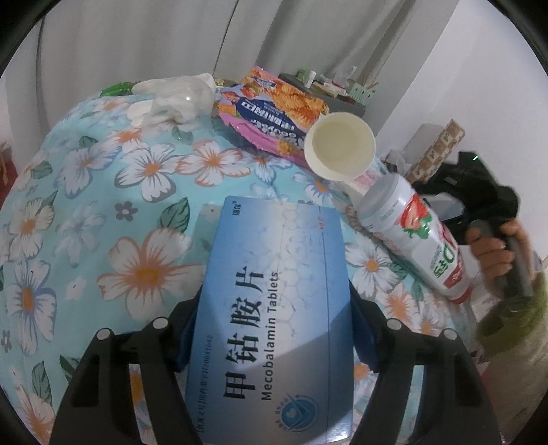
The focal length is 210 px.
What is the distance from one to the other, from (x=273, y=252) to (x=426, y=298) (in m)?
0.190

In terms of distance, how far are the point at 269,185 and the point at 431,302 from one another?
21.6 cm

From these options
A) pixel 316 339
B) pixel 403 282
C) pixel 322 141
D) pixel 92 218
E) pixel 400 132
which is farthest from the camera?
pixel 400 132

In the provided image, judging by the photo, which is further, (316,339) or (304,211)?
(304,211)

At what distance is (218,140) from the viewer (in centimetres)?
21.0

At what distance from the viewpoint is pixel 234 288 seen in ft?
0.296

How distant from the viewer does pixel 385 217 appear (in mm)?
163

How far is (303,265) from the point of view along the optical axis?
102mm

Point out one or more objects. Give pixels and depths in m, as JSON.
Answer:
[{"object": "floral table cover", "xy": [103, 205], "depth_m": 0.119}, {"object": "white strawberry drink bottle", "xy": [414, 236], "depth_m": 0.160}, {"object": "pink snack bag", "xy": [271, 110], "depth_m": 0.261}, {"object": "blue Mecobalamin tablet box", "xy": [274, 308], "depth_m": 0.086}, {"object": "paper cup", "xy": [339, 151], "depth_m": 0.199}]

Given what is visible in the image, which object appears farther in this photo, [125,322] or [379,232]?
[379,232]

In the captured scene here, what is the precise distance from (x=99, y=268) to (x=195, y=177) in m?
0.107

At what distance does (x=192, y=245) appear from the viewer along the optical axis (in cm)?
13.1

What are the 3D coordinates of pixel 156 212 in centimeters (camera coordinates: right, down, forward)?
(-8.5, -1.3, 13.4)

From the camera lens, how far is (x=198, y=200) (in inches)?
6.03

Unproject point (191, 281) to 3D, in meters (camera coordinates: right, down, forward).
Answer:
(-0.049, 0.031, 0.116)

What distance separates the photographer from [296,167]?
0.726 ft

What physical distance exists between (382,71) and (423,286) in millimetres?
1592

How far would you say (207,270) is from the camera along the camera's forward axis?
3.72 inches
